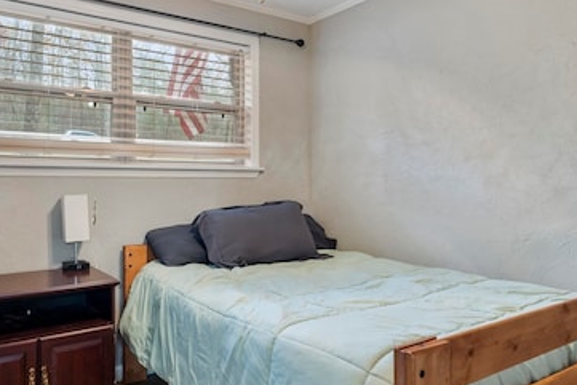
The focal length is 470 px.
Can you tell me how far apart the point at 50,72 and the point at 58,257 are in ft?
3.30

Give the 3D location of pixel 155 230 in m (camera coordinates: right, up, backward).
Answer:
(-0.79, -0.23, -2.68)

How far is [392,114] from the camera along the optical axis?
9.61 ft

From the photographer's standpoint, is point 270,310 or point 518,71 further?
point 518,71

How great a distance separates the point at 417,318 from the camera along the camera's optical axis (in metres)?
1.58

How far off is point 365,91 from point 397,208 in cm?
79

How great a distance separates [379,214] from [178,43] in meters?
1.66

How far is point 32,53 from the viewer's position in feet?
7.83

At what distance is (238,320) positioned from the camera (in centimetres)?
167

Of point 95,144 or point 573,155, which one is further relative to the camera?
point 95,144

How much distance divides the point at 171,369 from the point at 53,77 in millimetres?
1663

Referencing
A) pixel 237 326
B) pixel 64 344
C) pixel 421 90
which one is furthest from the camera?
pixel 421 90

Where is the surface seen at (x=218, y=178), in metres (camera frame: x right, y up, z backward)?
(-0.47, 0.09, -3.03)

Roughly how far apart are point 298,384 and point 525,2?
6.73 feet

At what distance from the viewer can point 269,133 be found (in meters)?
3.31

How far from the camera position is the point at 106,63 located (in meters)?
2.63

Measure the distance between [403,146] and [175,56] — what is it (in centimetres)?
151

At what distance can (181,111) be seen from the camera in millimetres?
2948

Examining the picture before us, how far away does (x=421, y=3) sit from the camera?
109 inches

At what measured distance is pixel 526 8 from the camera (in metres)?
2.32

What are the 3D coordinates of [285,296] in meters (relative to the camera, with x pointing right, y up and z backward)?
(-0.02, -0.42, -1.87)

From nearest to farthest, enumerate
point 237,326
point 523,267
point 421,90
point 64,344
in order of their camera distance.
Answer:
point 237,326 → point 64,344 → point 523,267 → point 421,90
